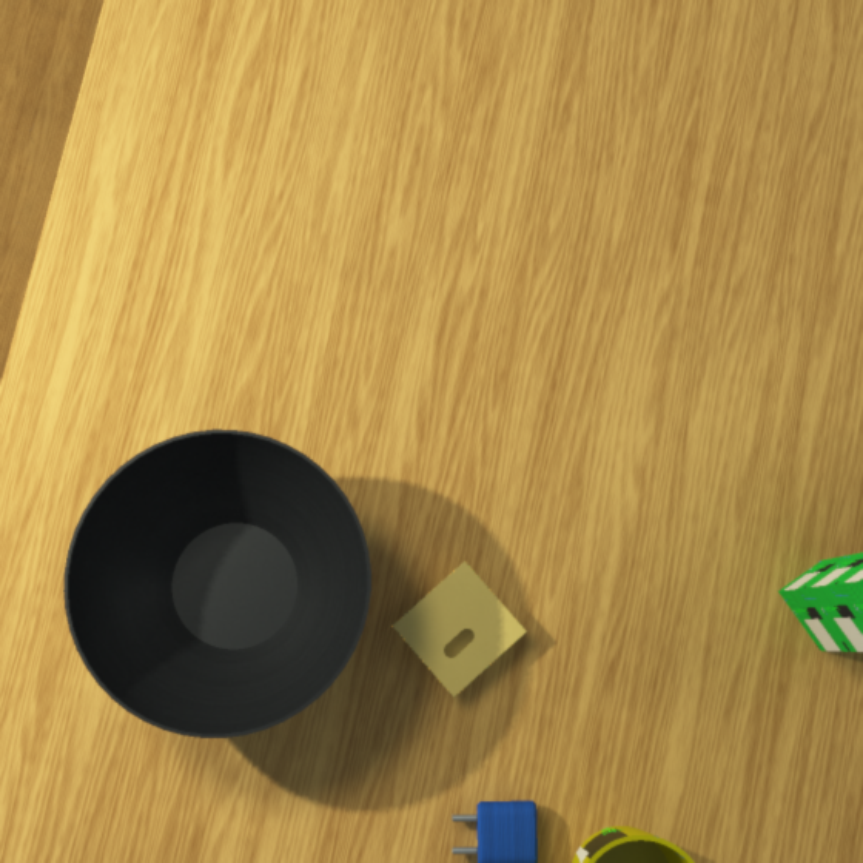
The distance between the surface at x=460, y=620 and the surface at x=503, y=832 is 129 millimetres.
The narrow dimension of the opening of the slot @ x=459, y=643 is 9 millimetres.
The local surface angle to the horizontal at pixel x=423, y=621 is 0°.
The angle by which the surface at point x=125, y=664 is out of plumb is 32°.
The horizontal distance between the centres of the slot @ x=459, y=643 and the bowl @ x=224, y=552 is 144 millimetres.
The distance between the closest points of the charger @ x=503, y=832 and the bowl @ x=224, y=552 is 121 millimetres.
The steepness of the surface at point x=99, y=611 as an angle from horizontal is 59°.
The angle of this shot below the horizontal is 81°.
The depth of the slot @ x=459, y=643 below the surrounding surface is 10 millimetres.
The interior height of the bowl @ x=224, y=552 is 70 millimetres.
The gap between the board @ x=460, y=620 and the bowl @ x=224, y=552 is 38 millimetres.
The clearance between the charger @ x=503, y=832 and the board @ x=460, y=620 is 64 millimetres.
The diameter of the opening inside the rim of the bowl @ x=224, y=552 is 171 millimetres.
